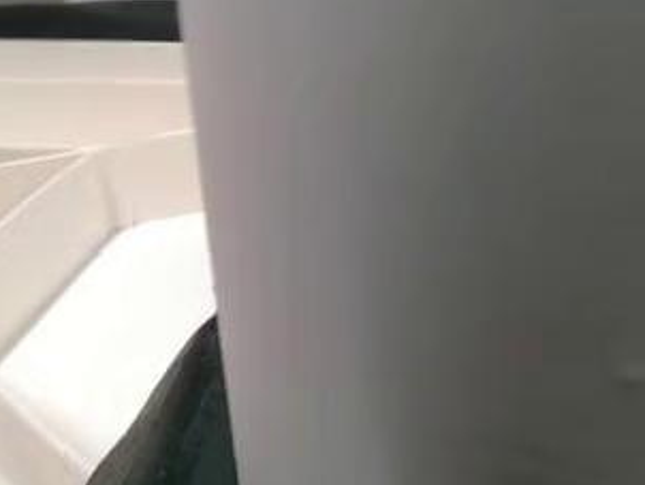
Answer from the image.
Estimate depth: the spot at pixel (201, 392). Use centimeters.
The depth is 7.2 cm.
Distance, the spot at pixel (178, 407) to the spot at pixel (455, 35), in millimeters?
Estimated: 42 mm.
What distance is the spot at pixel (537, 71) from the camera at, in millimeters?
Approximately 42 mm.
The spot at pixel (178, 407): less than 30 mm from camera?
Nope
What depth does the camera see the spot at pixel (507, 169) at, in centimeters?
Roughly 4.5 cm from the viewpoint.
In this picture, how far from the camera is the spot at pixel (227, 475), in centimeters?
Its depth is about 6.4 cm.
